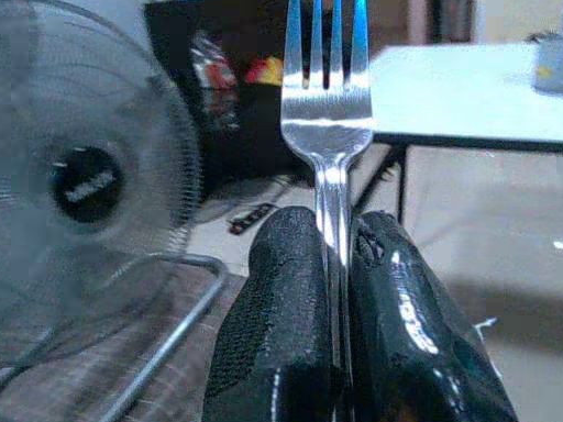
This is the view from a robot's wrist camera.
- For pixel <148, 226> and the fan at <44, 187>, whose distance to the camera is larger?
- pixel <148, 226>
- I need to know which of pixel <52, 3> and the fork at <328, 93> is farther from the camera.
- pixel <52, 3>
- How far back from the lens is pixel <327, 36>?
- 149 mm
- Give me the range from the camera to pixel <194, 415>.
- 689 mm
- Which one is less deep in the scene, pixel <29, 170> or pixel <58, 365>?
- pixel <29, 170>
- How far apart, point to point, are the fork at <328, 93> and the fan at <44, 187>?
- 500 mm
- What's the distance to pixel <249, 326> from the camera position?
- 64 mm
